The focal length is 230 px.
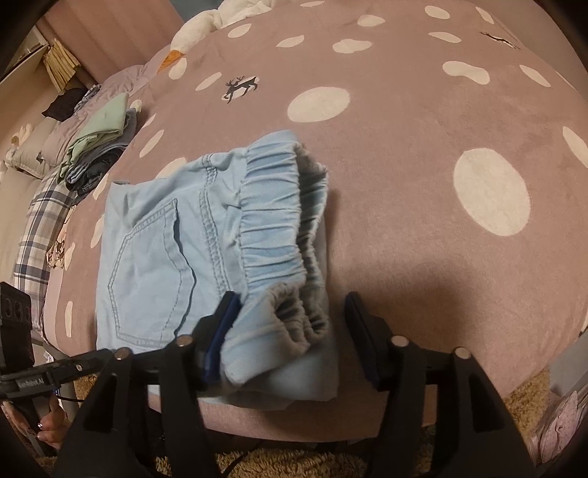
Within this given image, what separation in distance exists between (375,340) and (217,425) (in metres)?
0.124

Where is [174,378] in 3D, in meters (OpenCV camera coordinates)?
(-0.037, 0.042, 0.052)

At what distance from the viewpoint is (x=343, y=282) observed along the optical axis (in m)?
0.120

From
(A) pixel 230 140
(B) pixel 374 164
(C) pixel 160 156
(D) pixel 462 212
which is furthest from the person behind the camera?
(C) pixel 160 156

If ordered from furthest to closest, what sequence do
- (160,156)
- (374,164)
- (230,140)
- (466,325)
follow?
(160,156), (230,140), (374,164), (466,325)

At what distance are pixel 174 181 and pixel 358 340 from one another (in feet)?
0.509

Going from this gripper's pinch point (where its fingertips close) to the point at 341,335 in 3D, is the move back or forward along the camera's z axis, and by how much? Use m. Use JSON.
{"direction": "back", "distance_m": 0.021}

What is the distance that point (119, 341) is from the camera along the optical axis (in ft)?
0.460

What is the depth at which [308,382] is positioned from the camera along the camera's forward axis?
83mm

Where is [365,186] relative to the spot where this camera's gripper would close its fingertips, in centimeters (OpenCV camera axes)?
(4.6, -7.2, 1.1)

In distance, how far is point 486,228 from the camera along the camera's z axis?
0.324 ft

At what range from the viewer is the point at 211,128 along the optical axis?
0.256 m

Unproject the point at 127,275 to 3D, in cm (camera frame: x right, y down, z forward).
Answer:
(-14.8, 3.1, 15.8)

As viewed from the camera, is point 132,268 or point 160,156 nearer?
point 132,268

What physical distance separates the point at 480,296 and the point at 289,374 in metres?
0.105

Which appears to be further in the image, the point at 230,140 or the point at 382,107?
the point at 230,140

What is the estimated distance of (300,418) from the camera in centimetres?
9.6

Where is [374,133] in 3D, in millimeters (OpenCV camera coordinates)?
(64, -85, 156)

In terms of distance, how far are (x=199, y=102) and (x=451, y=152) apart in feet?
1.328

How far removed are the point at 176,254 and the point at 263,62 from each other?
38.8 centimetres

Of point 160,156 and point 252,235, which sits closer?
point 252,235

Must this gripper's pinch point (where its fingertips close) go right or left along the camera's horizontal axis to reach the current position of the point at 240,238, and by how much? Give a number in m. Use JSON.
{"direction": "left", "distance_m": 0.025}

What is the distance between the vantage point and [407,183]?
130 mm

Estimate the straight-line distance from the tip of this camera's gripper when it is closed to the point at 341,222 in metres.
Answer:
0.056

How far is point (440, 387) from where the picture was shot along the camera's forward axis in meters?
0.059

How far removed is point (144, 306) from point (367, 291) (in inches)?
6.37

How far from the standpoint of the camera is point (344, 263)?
0.408ft
